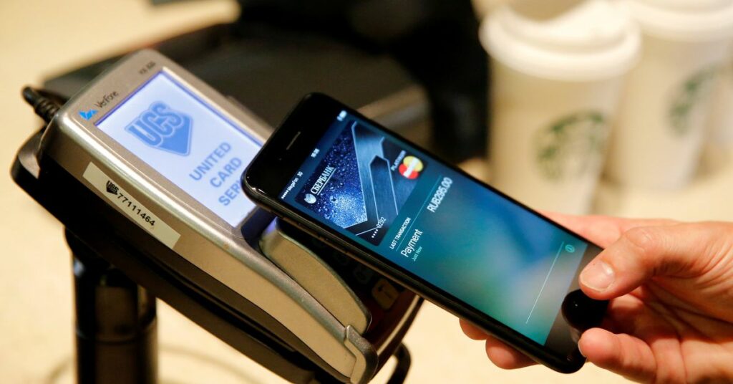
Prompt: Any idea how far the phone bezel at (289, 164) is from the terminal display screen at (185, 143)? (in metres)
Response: They're about 0.038 metres apart.

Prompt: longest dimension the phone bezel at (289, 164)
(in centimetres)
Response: It's 13.3 centimetres long.

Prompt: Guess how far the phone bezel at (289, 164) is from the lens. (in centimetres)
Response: The camera is 39.7 centimetres from the phone bezel at (289, 164).

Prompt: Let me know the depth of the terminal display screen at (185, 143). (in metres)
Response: Somewhere near 0.404 metres.

